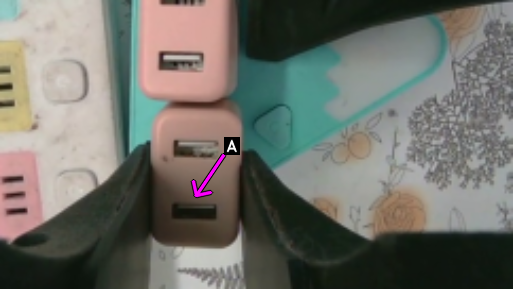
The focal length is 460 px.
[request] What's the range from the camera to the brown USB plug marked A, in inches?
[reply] About 5.0 inches.
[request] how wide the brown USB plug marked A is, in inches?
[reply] About 0.9 inches.
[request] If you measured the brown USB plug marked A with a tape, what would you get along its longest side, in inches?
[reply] About 1.6 inches.
